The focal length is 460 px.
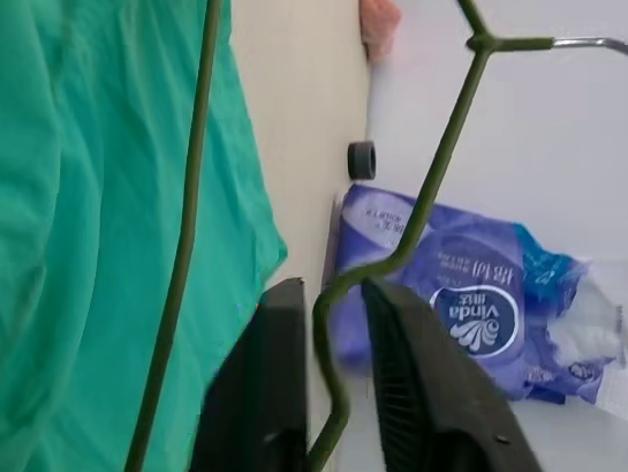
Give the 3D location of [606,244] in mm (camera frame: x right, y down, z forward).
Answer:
(436, 12, 699)

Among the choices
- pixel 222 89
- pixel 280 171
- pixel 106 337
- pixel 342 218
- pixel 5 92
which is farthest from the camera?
pixel 342 218

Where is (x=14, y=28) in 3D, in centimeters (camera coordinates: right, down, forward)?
(-9.6, -6.6, 14.0)

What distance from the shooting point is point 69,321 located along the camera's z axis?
16.3 cm

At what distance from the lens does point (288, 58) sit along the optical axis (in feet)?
1.46

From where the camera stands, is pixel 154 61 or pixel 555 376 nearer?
pixel 154 61

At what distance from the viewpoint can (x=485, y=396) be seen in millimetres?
66

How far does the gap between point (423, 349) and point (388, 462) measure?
21 mm

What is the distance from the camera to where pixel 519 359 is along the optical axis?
58.1 cm

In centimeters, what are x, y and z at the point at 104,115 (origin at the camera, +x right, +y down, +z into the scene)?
(-9.2, -5.3, 19.5)

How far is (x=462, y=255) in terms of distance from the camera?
61.5 cm

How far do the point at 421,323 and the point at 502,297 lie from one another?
576 millimetres

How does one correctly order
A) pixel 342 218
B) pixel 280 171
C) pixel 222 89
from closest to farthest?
pixel 222 89 < pixel 280 171 < pixel 342 218

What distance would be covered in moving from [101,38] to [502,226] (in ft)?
1.91

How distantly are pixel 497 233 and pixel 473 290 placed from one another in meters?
0.10

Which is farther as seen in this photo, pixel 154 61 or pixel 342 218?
pixel 342 218

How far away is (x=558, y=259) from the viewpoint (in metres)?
0.67

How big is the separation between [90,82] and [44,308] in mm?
94

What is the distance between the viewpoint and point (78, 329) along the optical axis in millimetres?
166

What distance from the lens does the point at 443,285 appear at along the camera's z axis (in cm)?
59.2

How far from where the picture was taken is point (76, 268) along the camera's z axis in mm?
167

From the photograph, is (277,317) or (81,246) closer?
(277,317)
